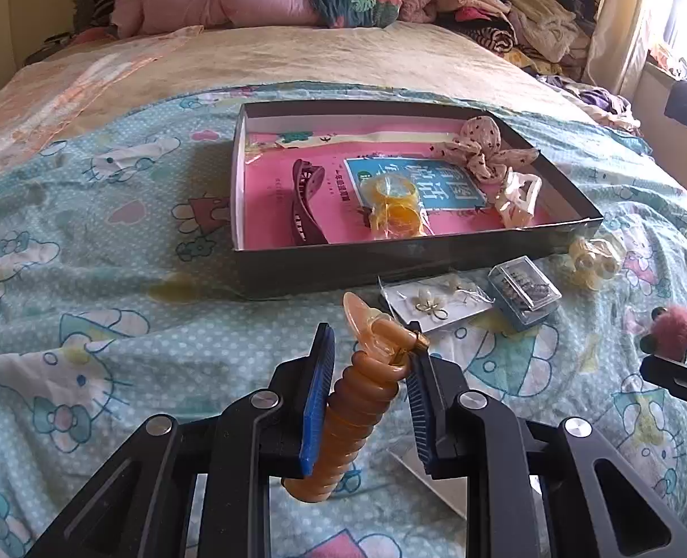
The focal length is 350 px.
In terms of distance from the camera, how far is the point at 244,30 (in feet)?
2.84

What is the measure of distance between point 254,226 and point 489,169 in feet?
0.73

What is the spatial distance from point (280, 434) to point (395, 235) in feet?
0.60

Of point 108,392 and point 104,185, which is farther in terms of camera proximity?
point 104,185

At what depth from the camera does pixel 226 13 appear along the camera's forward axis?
884mm

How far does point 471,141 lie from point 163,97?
0.43 metres

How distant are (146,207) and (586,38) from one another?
2.14 metres

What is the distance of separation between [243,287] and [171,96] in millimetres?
394

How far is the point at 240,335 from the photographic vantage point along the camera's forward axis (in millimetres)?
185

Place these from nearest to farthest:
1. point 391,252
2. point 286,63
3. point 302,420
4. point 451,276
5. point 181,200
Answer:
1. point 302,420
2. point 391,252
3. point 451,276
4. point 181,200
5. point 286,63

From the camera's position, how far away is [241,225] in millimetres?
236

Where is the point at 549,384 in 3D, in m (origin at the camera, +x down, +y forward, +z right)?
(0.067, 0.178, 0.123)

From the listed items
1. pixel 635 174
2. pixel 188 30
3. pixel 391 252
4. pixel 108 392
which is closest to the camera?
pixel 108 392

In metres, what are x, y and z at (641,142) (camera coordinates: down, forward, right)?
(-0.280, 0.500, 0.635)

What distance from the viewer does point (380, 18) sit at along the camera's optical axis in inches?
38.86

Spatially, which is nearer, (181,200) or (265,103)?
(181,200)

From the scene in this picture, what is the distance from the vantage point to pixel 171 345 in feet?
0.55

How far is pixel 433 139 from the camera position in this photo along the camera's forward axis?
0.37 m

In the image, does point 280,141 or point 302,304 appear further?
point 280,141

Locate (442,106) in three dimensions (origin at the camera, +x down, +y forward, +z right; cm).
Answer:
(-20.7, 37.2, 11.8)

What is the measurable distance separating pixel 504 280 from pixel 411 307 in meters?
0.07

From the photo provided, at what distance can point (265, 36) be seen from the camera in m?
0.80

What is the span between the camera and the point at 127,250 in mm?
223
